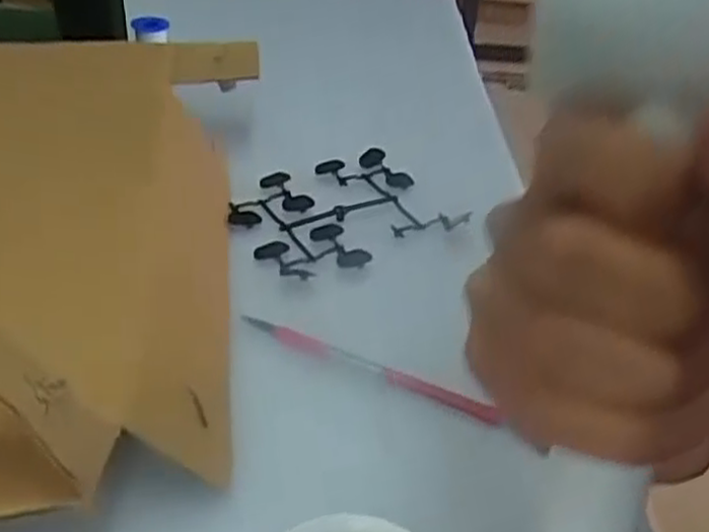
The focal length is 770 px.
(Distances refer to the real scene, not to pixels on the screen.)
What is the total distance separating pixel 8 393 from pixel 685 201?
0.682 ft

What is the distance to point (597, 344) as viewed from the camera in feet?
0.530

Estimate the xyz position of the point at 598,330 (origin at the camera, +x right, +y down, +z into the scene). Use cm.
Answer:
(5.1, 1.4, 16.1)

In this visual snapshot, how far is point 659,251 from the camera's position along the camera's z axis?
158mm

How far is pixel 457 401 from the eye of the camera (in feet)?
1.121

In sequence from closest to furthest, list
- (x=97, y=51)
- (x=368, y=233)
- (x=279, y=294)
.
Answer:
(x=279, y=294), (x=368, y=233), (x=97, y=51)

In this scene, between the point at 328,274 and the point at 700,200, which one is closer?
the point at 700,200

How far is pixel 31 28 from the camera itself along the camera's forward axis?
0.842 metres

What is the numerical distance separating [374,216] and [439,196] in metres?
0.210

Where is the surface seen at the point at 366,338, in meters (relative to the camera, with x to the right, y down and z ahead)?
(0.006, 0.039, 0.407)

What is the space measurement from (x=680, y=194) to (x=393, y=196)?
0.315 metres

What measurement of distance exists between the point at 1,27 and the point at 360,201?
632 millimetres

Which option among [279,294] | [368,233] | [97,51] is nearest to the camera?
[279,294]

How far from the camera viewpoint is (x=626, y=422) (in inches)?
6.47

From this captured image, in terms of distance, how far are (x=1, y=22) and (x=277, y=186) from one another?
0.588 meters

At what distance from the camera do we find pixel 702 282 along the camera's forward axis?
15.9 cm

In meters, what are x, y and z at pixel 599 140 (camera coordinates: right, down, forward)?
(0.055, -0.028, 0.175)

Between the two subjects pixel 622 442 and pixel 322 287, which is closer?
pixel 622 442

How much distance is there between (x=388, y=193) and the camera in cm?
47.7

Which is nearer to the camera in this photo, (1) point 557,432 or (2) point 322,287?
(1) point 557,432

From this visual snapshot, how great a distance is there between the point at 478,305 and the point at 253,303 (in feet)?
0.647

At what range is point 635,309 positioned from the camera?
0.159 meters

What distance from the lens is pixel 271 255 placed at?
409mm
